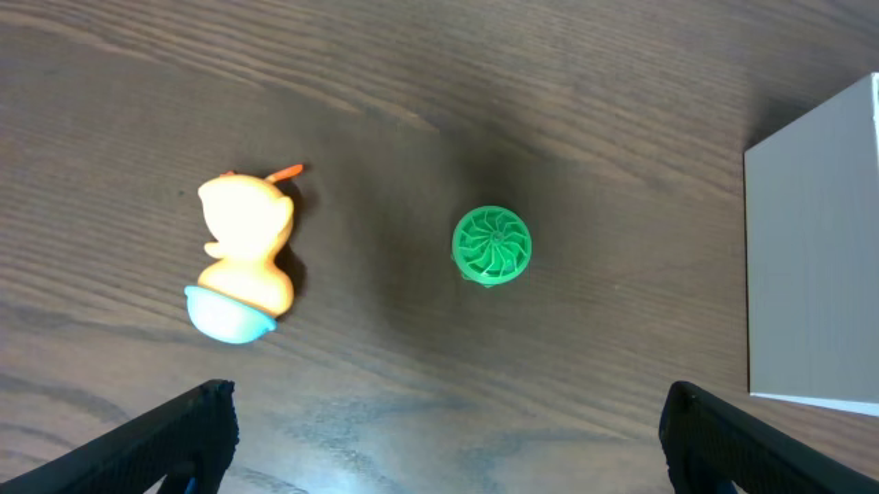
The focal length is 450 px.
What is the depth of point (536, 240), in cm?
31.8
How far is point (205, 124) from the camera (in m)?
0.320
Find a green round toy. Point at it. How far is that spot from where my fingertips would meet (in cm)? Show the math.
Where the fingertips would meet: pixel (438, 405), depth ≈ 9.5 cm
Green round toy: pixel (492, 238), depth ≈ 28.6 cm
Forward = object depth - fingertip depth = 28.6 - 9.5 = 19.1 cm
Right of the fingertips ≈ 3.3 cm
Down from the fingertips ≈ -4.0 cm
Straight-line distance = √(forward² + right² + down²) = √(19.1² + 3.3² + (-4.0)²) = 19.8 cm
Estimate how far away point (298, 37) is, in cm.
34.5
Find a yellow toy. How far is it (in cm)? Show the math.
Position in the image: (239, 297)
Edge pixels: (236, 342), (247, 175)
Span in pixels = √((247 - 236)² + (342 - 175)²) = 167 px
Actual span ≈ 10.0 cm
Depth = focal length × actual span / span in pixels = 450 × 10.0 / 167 = 26.9 cm
